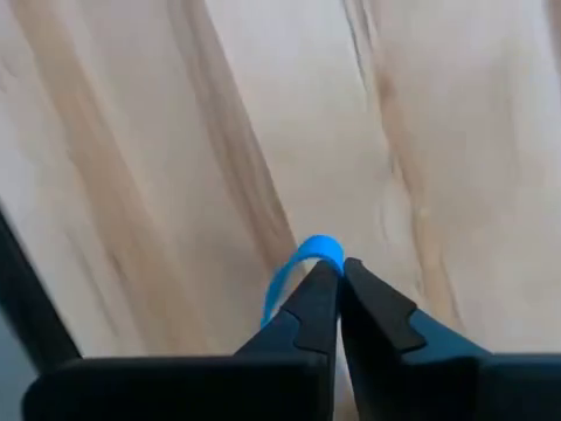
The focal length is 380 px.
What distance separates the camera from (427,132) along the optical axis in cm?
11.0

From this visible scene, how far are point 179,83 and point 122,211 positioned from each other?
0.047 metres

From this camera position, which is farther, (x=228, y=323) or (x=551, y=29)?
(x=228, y=323)

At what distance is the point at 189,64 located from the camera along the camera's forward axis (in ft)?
0.382

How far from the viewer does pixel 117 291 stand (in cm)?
14.1

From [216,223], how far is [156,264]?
28mm

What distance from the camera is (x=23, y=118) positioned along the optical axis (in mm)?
129

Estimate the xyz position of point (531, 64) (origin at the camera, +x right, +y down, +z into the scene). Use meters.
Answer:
(0.070, -0.041, 0.101)

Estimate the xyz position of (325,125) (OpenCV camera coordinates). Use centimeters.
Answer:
(1.4, -2.6, 11.4)

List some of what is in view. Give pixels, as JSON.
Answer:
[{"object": "blue band", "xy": [319, 253]}]

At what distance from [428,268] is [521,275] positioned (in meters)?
0.029

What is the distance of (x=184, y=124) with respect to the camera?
12.1 cm

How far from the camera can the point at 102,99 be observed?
0.405ft

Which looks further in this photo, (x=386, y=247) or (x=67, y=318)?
(x=67, y=318)

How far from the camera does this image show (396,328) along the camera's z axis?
65 millimetres

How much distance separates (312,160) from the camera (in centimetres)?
11.7

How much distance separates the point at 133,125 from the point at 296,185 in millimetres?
55
